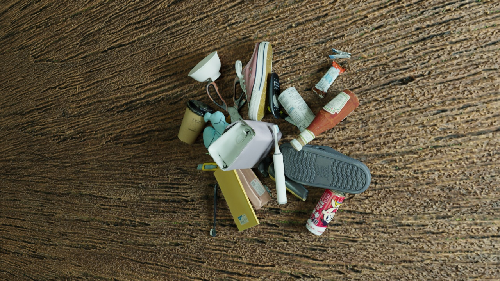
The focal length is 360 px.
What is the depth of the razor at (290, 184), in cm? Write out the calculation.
Edges: (261, 161), (305, 200)
Real span across the line of sight ≈ 17.0 cm
Span in the image = sqrt((305 - 261)^2 + (200 - 161)^2) = 59 px
Depth = focal length * real span / span in the image = 360 * 17.0 / 59 = 103.7 cm
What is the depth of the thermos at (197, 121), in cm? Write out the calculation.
Edges: (202, 102), (182, 141)
Real span across the line of sight ≈ 14.4 cm
Span in the image = sqrt((202 - 182)^2 + (141 - 102)^2) = 44 px
Depth = focal length * real span / span in the image = 360 * 14.4 / 44 = 117.8 cm
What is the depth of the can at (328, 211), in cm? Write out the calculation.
Edges: (338, 191), (312, 233)
Real span across the line of sight ≈ 13.4 cm
Span in the image = sqrt((338 - 312)^2 + (233 - 191)^2) = 49 px
Depth = focal length * real span / span in the image = 360 * 13.4 / 49 = 98.4 cm
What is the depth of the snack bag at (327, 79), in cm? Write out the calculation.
Edges: (339, 65), (317, 94)
Real span across the line of sight ≈ 10.1 cm
Span in the image = sqrt((339 - 317)^2 + (94 - 65)^2) = 36 px
Depth = focal length * real span / span in the image = 360 * 10.1 / 36 = 101.0 cm
